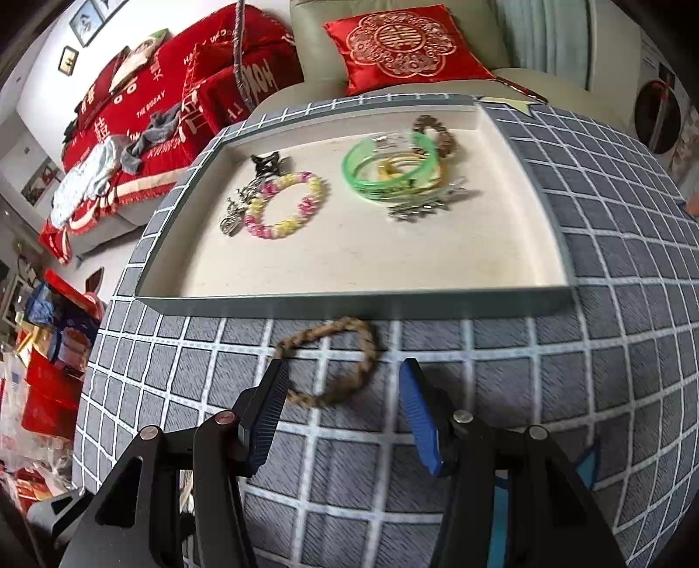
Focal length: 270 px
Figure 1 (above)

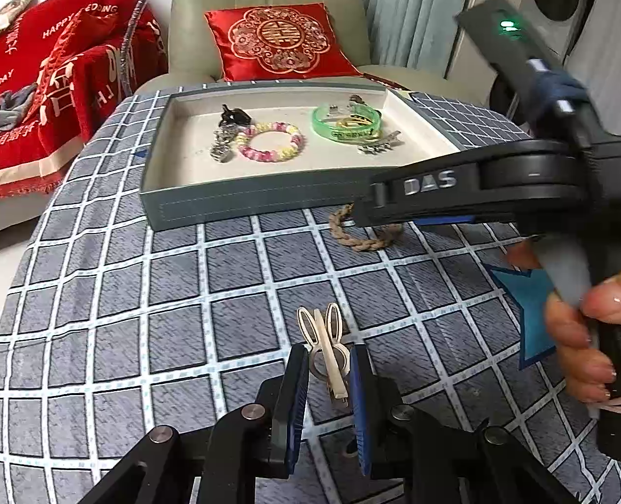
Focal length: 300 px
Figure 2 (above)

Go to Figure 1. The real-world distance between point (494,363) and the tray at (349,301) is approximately eight centimetres.
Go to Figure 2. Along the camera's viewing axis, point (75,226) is twenty centimetres out.
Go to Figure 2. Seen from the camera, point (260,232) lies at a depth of twenty-one centimetres.
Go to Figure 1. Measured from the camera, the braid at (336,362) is fourteen centimetres away.
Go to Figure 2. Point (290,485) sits eleven centimetres from the camera.
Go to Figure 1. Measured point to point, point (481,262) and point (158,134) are one hundred twenty-six centimetres apart.
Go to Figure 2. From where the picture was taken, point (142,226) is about twenty centimetres away.
